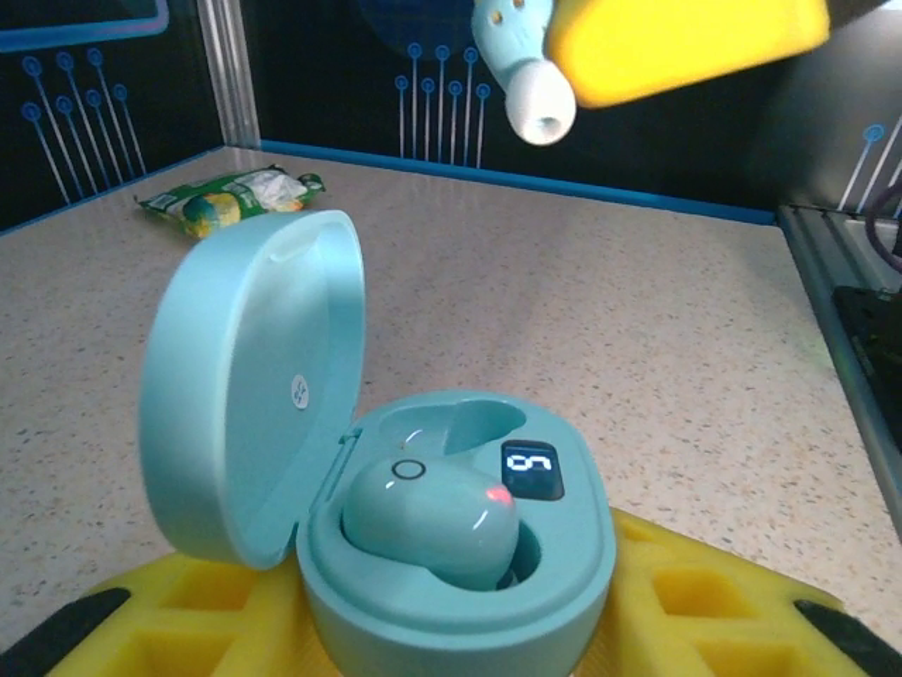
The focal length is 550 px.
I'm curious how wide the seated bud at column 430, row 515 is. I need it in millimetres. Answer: ~13 millimetres
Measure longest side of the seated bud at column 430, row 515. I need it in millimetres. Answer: ~21 millimetres
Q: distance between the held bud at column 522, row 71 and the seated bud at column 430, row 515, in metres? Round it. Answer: ~0.07 metres
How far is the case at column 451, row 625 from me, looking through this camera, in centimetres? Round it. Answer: ~5 centimetres
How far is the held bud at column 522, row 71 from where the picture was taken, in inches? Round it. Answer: ~3 inches
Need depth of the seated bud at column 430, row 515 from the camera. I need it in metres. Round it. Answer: ~0.06 metres
